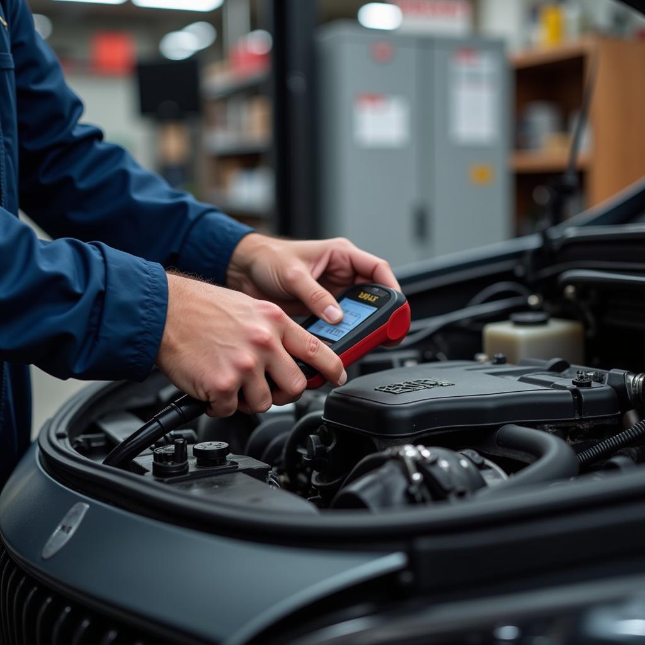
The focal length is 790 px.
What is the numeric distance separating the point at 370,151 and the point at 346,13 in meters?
7.93

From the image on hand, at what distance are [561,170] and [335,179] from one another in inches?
41.0

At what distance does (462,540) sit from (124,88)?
6551 millimetres

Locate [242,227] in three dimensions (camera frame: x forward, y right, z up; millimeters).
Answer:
(1046, -105, 126)

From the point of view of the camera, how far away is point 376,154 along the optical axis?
3.54 m

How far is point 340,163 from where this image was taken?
11.3ft

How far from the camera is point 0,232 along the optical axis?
0.65 m

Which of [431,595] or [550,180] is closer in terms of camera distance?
[431,595]

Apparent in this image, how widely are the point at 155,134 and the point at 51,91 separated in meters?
6.09

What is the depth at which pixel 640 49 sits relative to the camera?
3.33 metres

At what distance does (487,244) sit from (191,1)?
275 inches

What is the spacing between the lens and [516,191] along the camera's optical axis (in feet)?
13.5

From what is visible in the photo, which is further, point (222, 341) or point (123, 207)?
point (123, 207)

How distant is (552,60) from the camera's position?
3.50m

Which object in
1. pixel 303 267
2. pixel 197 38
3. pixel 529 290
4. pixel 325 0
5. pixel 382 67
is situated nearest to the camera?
pixel 303 267

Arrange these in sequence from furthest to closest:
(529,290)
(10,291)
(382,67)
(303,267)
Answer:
(382,67), (529,290), (303,267), (10,291)

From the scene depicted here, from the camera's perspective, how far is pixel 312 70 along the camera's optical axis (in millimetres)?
3371

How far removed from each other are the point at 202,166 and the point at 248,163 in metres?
0.54

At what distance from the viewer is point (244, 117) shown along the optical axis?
534cm

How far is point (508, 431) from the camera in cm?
66

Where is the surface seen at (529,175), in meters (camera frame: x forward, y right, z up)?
(4.11, 1.07, 0.76)

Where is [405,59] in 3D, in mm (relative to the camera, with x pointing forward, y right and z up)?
(3570, 373, 1186)

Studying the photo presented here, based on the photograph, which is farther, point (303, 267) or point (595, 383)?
point (303, 267)
